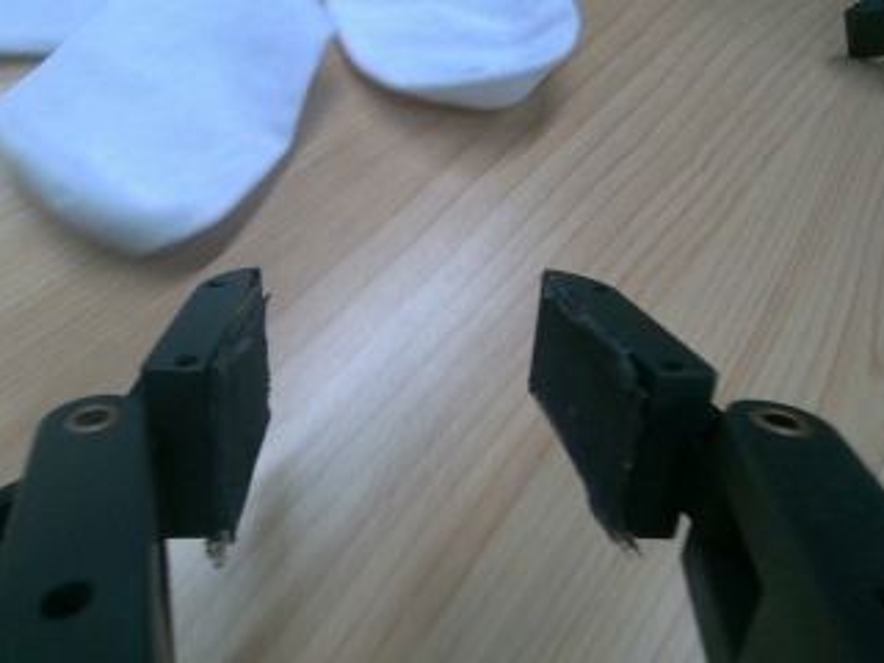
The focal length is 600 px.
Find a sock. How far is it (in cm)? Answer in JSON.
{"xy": [465, 53], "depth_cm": 20.2}
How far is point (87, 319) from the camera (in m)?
0.154
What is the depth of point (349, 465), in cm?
14.2
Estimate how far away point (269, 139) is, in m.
0.182
